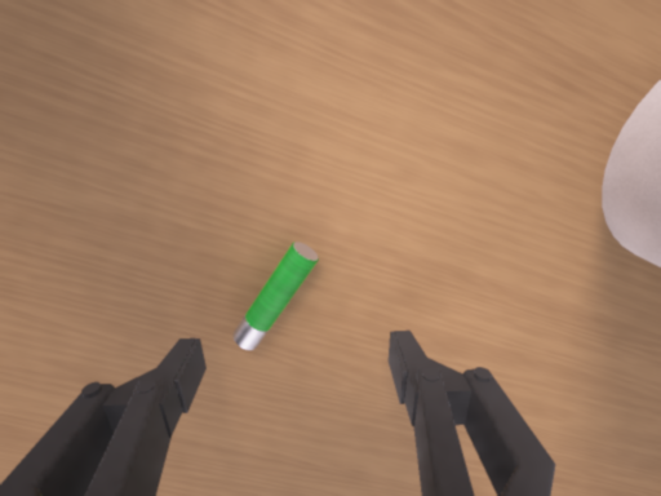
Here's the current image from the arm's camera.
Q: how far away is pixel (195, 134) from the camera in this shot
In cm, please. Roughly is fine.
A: 10 centimeters
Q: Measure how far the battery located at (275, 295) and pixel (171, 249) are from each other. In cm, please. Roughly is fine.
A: 4 centimeters
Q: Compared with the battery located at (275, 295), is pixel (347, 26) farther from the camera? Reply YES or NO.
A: NO
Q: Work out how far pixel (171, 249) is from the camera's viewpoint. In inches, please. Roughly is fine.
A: 5 inches
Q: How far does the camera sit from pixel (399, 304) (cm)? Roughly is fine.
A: 13 centimeters
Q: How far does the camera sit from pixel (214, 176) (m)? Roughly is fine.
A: 0.10 meters
